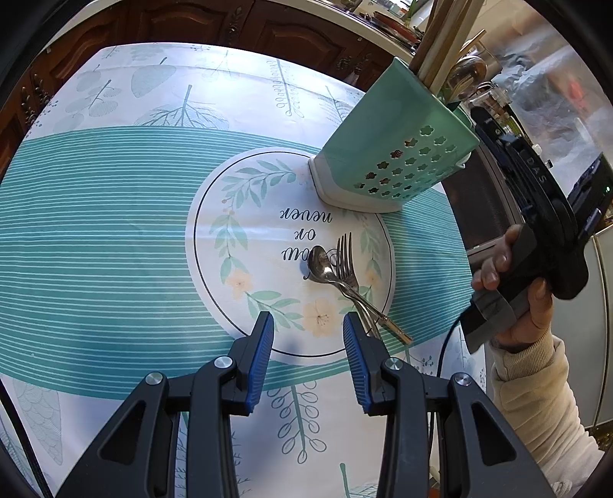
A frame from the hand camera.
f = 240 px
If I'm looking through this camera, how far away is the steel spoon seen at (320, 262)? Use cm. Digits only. 18.7
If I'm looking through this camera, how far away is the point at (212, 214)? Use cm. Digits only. 16.5
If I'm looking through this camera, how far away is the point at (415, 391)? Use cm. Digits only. 6.2
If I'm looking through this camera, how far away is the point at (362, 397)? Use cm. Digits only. 7.3
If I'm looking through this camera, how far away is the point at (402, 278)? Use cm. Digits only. 23.6
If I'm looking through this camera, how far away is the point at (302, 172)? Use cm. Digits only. 21.8
